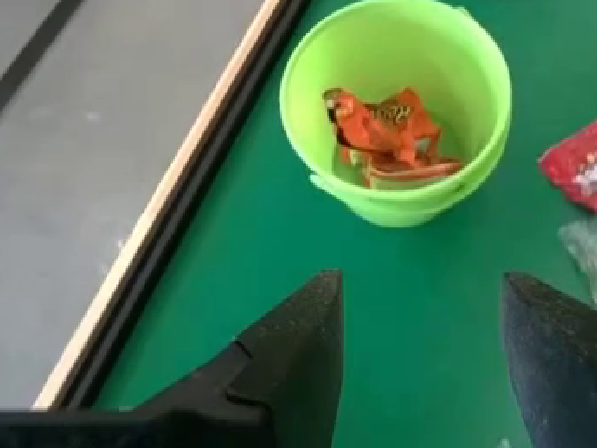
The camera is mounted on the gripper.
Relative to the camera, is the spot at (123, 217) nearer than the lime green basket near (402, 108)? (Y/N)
N
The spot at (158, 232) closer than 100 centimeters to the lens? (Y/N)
Y
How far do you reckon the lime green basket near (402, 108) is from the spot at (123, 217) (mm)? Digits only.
1146
